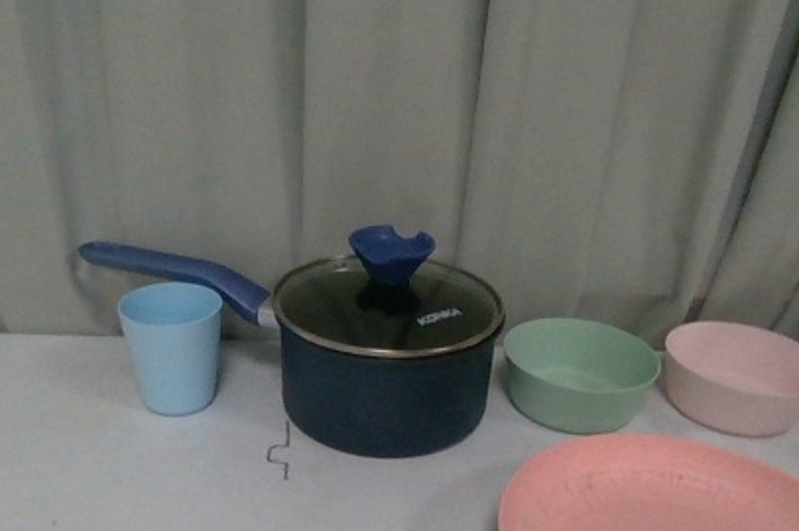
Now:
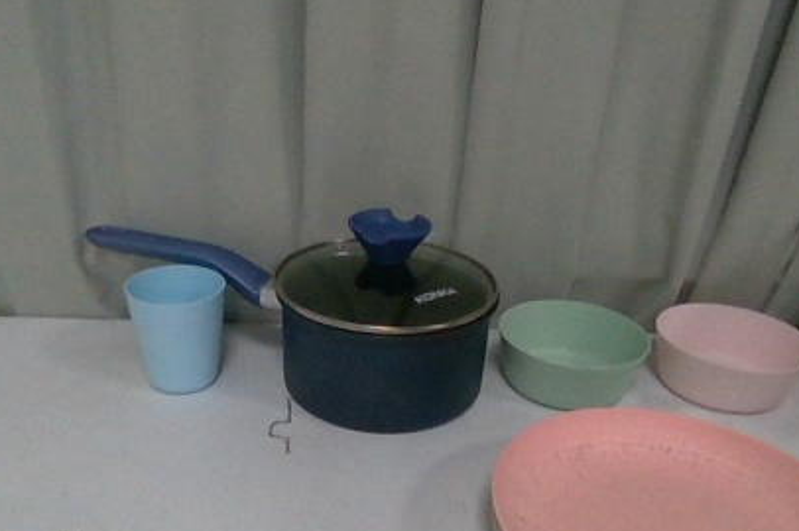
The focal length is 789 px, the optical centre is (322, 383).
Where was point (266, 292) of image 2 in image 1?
[264, 311]
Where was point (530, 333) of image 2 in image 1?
[536, 352]
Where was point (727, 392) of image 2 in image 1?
[739, 415]
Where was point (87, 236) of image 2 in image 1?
[80, 252]
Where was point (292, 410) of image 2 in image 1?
[291, 433]
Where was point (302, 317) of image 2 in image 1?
[301, 339]
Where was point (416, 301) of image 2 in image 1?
[419, 323]
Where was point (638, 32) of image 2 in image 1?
[648, 44]
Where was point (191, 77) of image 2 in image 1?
[187, 90]
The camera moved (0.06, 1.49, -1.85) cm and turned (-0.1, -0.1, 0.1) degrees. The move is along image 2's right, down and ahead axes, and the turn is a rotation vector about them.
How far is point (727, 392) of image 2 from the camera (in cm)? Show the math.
Same point in image 1: (739, 415)
Lens distortion: small
Corrected for the turn = (739, 415) rotated by (0.1, 0.1, -0.1) degrees = (741, 413)
Parallax in y = 413 - 392 = 21 px
Pixels from centre = 413 - 383 = 30 px
Depth = (focal length × move down - pixels from centre × move ahead) / parallax = (789 × 1.49 - 30 × (-1.85)) / 21 = (1175.61 - (-55.5)) / 21 = 1231.11 / 21 = 58.6 cm
